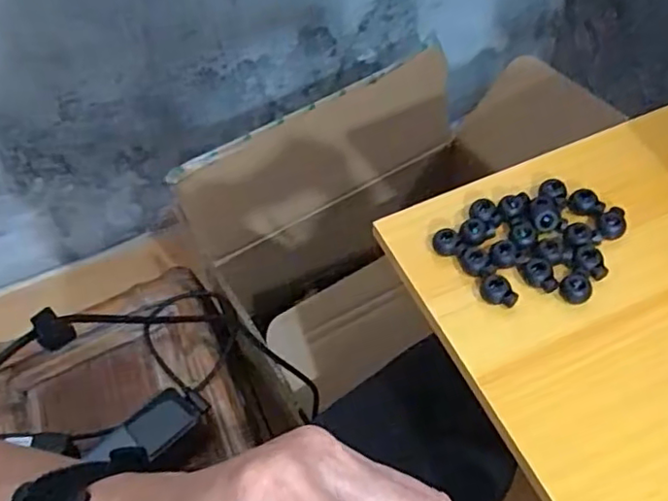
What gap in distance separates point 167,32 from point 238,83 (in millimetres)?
129

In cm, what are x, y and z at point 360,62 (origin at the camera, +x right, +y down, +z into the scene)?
(4.4, -31.0, 100.4)

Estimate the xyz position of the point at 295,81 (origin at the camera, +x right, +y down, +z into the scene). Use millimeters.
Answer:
(-62, -275, 988)

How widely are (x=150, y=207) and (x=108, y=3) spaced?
0.345 meters

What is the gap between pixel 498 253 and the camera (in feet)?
1.227

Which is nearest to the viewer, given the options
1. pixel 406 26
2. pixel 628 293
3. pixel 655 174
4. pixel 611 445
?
pixel 611 445

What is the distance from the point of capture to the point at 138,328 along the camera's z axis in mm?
700

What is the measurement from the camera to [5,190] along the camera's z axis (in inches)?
37.24

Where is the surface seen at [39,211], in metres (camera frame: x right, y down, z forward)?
(-0.476, -0.064, 0.990)

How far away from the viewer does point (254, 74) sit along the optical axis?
95.9cm

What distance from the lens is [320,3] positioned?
0.920 m

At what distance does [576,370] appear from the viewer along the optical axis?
0.333 m

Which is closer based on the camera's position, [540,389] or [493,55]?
[540,389]

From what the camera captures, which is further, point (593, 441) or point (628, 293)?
point (628, 293)

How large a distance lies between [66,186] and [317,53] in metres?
0.453

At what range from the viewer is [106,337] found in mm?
699

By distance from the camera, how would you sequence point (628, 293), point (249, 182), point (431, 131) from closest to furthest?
point (628, 293)
point (249, 182)
point (431, 131)

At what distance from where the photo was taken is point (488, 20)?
102.8cm

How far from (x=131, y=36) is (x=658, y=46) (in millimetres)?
869

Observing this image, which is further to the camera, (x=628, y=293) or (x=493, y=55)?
(x=493, y=55)

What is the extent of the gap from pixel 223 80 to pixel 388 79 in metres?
0.298

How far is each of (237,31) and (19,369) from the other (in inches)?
21.75

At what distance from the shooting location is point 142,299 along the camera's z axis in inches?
28.00
